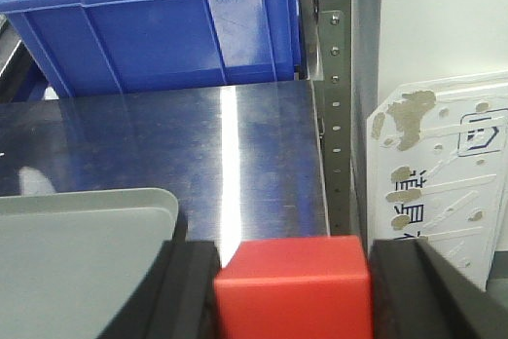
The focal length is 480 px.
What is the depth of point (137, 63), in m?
0.58
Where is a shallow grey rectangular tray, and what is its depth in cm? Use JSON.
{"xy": [61, 257], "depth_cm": 38.9}
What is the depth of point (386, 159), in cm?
91.4
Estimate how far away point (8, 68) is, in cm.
67.6
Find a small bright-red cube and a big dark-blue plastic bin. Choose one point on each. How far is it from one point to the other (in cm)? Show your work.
Small bright-red cube: pixel (292, 299), depth: about 9.5 cm
Big dark-blue plastic bin: pixel (159, 13), depth: about 53.0 cm
Gap across the image: about 22.5 cm
Depth gap = 53.0 - 9.5 = 43.5 cm
Straight-line distance = sqrt(gap across the image^2 + depth gap^2) = sqrt(22.5^2 + 43.5^2) = 49.0 cm
